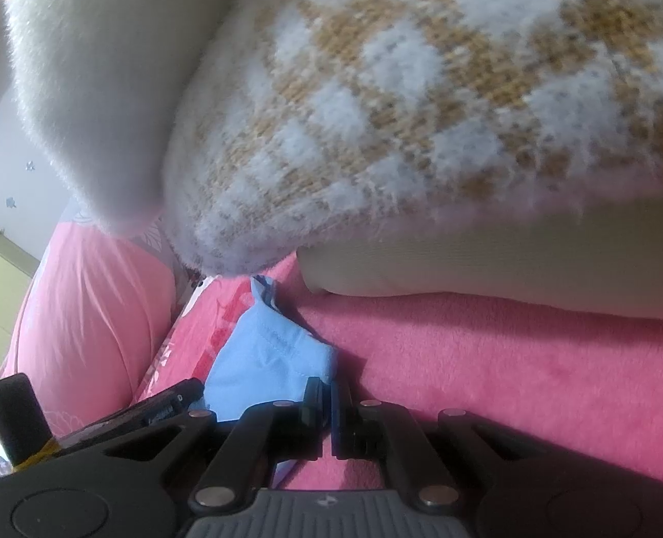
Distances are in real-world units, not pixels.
pixel x=94, y=384 distance from pixel x=102, y=336: 7.4 centimetres.
distance camera to pixel x=16, y=256: 168.6 centimetres.
pixel x=422, y=329 distance from viewpoint: 13.8 centimetres.
depth of pixel x=94, y=384: 47.5 centimetres.
measured depth of pixel x=241, y=302: 34.7 centimetres.
depth at pixel x=15, y=265: 158.8 centimetres.
pixel x=102, y=336 range from camera: 49.2 centimetres.
pixel x=364, y=499 observed depth: 5.5 centimetres.
